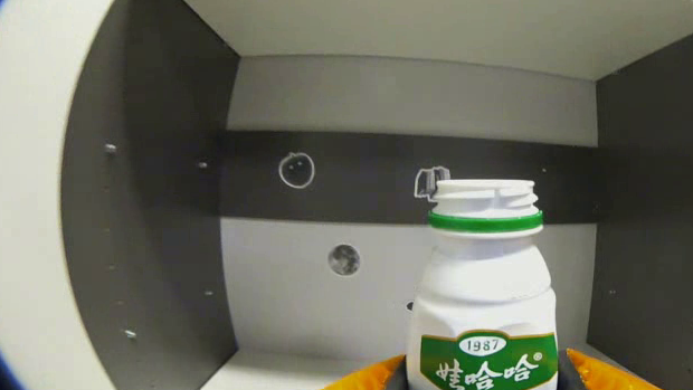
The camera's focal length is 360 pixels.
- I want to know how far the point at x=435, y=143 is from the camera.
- about 406 millimetres
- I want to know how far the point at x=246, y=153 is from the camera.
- about 422 millimetres
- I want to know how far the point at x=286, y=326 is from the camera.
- about 416 millimetres
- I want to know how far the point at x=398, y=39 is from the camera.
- about 366 millimetres
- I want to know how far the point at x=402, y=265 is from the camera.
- about 406 millimetres
